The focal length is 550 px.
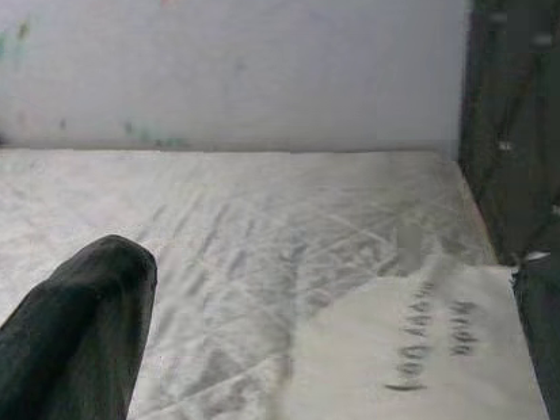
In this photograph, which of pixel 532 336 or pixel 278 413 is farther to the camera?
pixel 278 413

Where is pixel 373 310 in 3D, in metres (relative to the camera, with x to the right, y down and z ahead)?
(0.099, 0.108, 0.582)

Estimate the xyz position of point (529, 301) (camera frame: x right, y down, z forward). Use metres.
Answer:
(0.045, 0.017, 0.099)

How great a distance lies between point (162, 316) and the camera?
0.829 m

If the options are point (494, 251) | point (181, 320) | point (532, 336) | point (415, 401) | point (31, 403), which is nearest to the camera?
point (31, 403)

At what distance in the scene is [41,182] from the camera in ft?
4.400

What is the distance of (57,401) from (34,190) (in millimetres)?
1352

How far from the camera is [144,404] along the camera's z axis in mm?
668

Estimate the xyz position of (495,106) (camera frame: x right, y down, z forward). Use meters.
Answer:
(0.379, -0.181, 0.978)

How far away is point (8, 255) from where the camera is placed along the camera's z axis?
1.017 metres

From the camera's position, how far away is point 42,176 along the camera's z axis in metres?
1.379

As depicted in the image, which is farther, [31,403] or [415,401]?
[415,401]

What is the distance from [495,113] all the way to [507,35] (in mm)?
130

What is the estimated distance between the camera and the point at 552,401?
90 mm

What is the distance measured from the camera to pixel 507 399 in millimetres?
401

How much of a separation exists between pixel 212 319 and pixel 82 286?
76.0 cm

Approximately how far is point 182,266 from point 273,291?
7.15 inches

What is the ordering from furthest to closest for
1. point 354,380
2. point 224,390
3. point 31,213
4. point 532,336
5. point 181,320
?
point 31,213 > point 181,320 > point 224,390 > point 354,380 > point 532,336

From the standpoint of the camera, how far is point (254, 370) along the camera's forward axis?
715mm

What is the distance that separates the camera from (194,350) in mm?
755

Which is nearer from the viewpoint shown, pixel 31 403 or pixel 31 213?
pixel 31 403

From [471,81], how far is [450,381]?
35.87 inches

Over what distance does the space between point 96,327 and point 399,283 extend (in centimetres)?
58.3
